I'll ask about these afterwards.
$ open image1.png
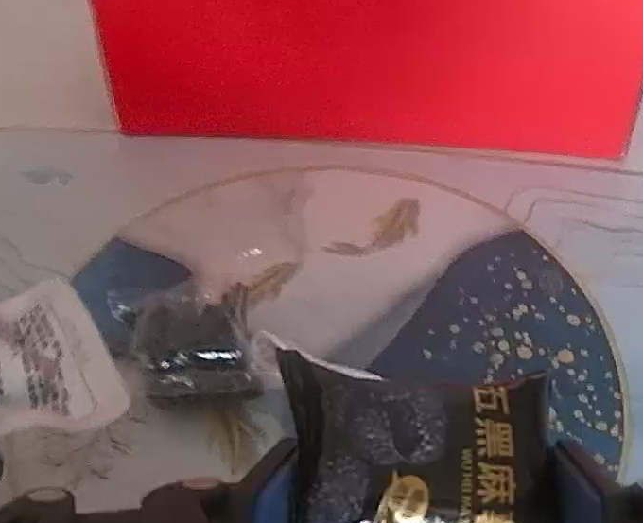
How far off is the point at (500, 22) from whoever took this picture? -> 30.0 cm.
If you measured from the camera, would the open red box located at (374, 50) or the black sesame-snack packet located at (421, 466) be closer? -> The black sesame-snack packet.
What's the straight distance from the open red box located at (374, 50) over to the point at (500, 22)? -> 6.1 cm.
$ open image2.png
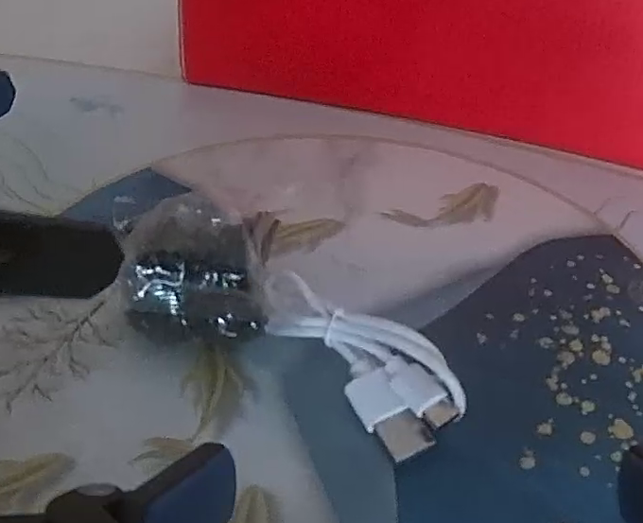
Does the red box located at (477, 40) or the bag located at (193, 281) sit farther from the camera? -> The red box.
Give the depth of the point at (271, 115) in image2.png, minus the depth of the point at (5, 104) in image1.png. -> -9.8 cm.
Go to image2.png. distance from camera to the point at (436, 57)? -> 30.1 cm.
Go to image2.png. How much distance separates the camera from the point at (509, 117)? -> 30.7 cm.
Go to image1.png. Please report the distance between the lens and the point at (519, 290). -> 29.2 cm.
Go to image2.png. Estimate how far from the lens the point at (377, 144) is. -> 30.9 cm.
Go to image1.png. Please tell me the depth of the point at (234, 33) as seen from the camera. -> 32.6 cm.
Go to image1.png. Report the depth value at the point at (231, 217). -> 33.3 cm.
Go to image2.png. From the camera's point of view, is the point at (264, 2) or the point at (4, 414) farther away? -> The point at (264, 2).
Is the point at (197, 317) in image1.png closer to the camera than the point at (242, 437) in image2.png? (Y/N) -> N.
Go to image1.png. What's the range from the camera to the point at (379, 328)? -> 28.2 cm.
